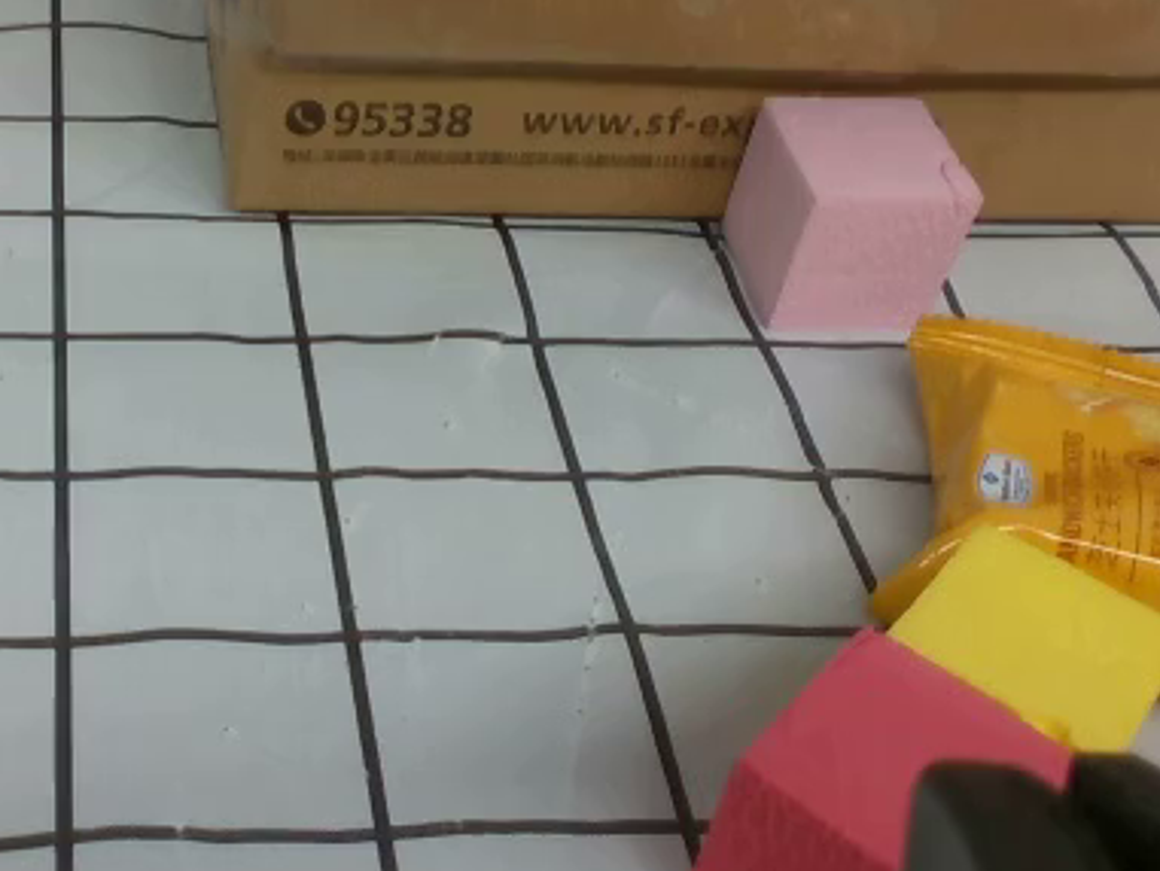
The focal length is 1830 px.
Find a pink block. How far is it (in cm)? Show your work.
Pixel: (857, 205)
Edges: (729, 213), (978, 213)
Apparent size = 978 - 729 = 249 px
Physical size: about 5.4 cm
Depth = focal length * physical size / apparent size = 1830 * 5.4 / 249 = 39.7 cm
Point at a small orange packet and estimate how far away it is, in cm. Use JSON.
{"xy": [1091, 452], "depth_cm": 33.8}
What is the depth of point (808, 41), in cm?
39.8
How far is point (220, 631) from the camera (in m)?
0.323
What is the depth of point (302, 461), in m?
0.359
